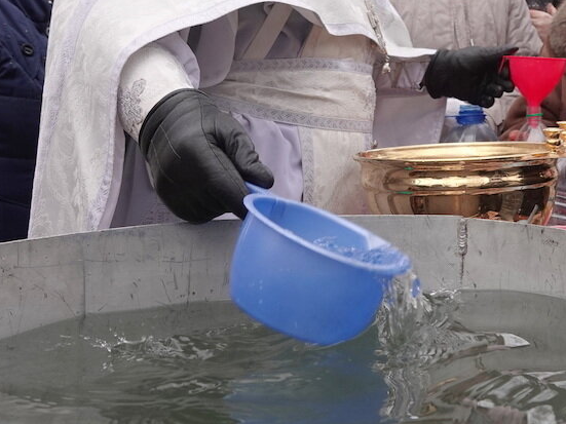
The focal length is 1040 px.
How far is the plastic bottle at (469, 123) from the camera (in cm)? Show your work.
Endpoints: (442, 137), (497, 137)
Physical size ~ 15.9 cm
Size in pixels = 497 - 442 = 55 px
Distance = focal length * physical size / size in pixels = 1040 * 15.9 / 55 = 300.7 cm
